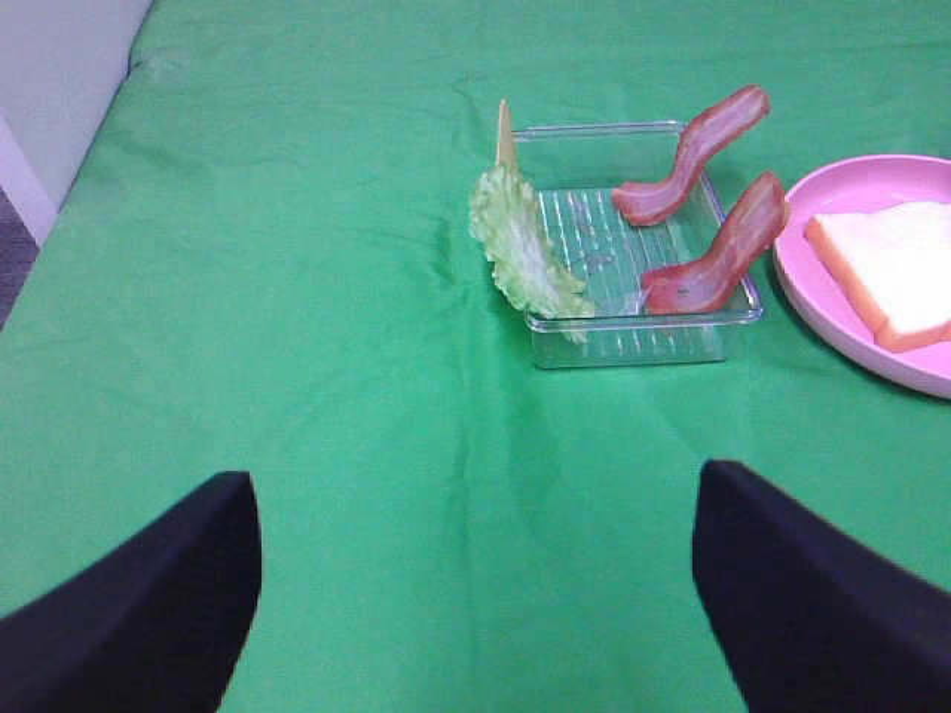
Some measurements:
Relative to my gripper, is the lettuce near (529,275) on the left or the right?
right
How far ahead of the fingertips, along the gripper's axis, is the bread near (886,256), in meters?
About 0.351 m along the axis.
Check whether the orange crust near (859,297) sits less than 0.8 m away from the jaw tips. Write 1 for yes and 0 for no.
1
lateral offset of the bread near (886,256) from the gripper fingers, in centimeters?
I'd say 26.9 cm right.
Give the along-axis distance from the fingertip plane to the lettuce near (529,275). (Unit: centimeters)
Roughly 30.4 cm.
